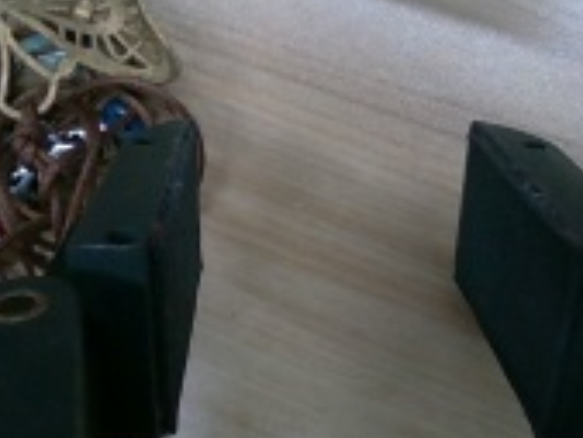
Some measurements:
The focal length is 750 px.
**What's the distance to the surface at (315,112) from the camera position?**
12.0 centimeters.

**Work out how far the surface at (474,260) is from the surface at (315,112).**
3.8 centimeters.

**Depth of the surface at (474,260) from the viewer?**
9.5 centimeters.

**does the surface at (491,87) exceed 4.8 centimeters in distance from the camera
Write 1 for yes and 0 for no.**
1

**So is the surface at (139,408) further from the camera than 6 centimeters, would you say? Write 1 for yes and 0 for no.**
1

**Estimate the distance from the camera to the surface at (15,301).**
7.0 centimeters.

